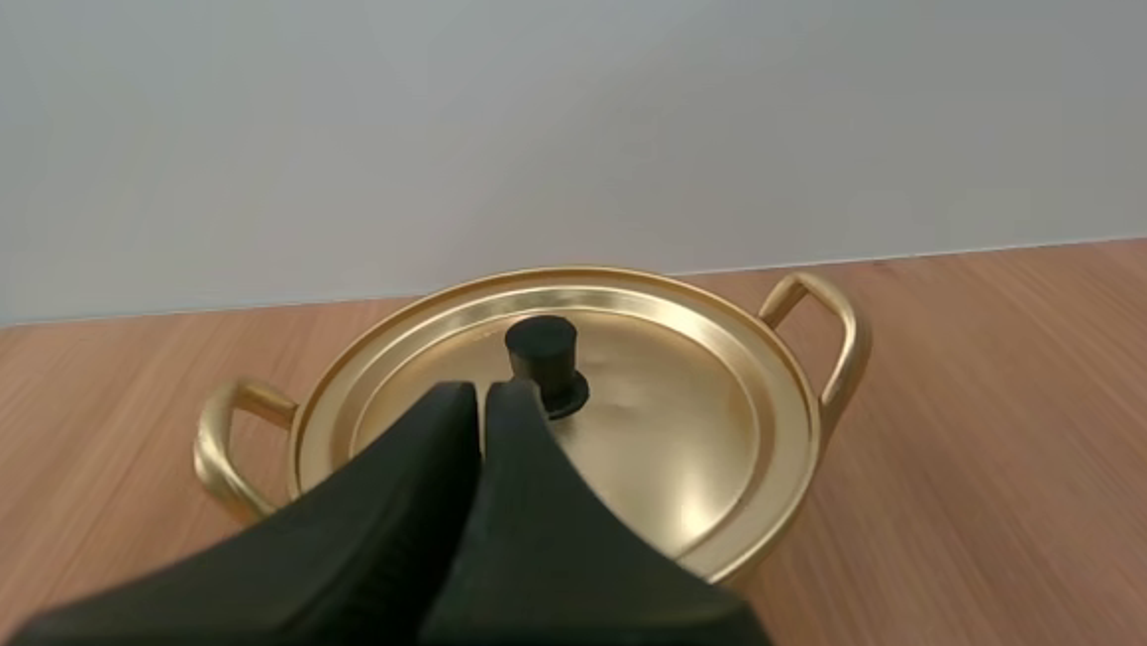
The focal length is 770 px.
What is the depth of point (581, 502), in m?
0.079
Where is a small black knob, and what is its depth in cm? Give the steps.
Pixel: (543, 359)
Edge pixels: (535, 316), (562, 417)
Apparent span = sqrt((562 - 535)^2 + (417 - 316)^2) = 105 px
Physical span: about 3.4 cm
Distance from the camera = focal length * physical span / apparent span = 770 * 3.4 / 105 = 24.9 cm
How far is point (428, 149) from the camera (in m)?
0.409
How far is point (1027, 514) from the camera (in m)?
0.283
